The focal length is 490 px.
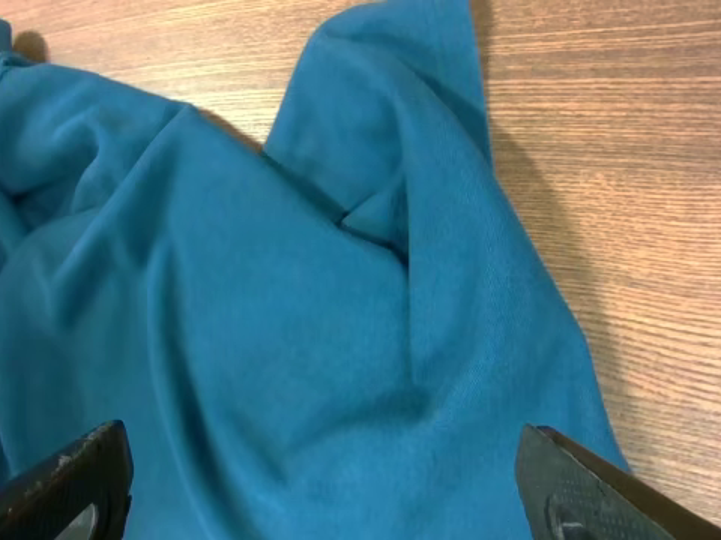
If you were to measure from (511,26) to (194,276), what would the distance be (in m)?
0.221

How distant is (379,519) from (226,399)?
10.4cm

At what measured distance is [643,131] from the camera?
232 mm

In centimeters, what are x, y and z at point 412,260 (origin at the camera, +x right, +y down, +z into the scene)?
(2.4, -0.5, 22.8)

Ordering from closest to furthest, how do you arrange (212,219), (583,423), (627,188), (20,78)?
(583,423) < (627,188) < (212,219) < (20,78)

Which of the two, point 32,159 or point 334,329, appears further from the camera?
point 32,159

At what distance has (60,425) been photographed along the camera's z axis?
0.308 meters

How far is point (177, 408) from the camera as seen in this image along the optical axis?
10.80 inches

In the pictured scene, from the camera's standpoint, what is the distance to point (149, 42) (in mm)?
337

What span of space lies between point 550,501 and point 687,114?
0.214 meters

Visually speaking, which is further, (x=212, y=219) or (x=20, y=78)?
(x=20, y=78)

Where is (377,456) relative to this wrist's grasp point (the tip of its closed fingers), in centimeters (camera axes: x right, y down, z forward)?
(1.3, 5.5, 14.0)

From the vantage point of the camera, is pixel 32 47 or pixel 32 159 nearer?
pixel 32 159

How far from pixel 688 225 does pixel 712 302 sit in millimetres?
35

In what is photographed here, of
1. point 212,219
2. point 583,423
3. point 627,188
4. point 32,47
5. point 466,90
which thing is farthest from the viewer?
point 32,47

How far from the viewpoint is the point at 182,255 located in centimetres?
28.5

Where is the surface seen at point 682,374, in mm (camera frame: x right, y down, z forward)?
(139, 45, 217)

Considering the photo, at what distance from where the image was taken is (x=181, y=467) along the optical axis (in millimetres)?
267

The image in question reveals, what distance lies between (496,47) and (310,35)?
0.112m

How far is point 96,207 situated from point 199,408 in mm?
147

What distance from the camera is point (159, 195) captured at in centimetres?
28.9

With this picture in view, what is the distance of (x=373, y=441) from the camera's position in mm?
237

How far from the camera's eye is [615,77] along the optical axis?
23.8cm

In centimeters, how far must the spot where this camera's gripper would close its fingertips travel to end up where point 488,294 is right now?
13.6

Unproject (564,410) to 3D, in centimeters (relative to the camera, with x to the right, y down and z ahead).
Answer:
(8.6, 6.0, 21.2)

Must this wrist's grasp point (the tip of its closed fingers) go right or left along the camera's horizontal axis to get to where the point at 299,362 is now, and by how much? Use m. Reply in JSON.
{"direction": "left", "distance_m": 0.027}

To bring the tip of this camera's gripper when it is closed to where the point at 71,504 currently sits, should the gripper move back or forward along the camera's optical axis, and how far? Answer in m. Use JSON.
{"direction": "back", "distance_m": 0.025}
